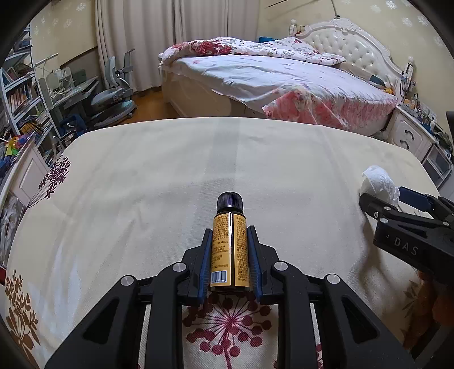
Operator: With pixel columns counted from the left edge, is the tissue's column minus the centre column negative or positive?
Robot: positive
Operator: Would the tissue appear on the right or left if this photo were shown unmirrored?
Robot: right
